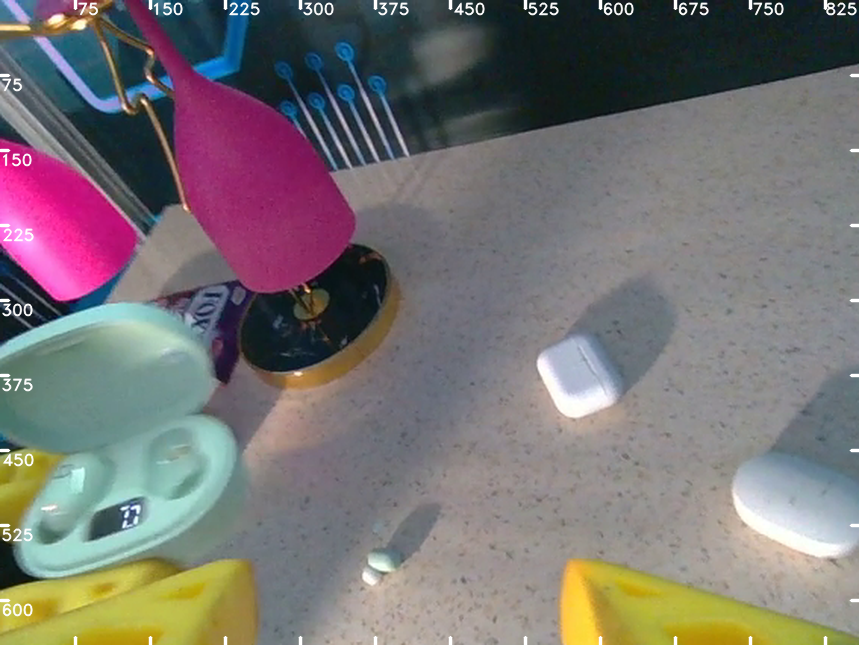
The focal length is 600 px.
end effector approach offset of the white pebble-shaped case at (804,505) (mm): 158
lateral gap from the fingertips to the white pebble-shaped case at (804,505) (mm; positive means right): 194
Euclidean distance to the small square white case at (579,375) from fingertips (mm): 314
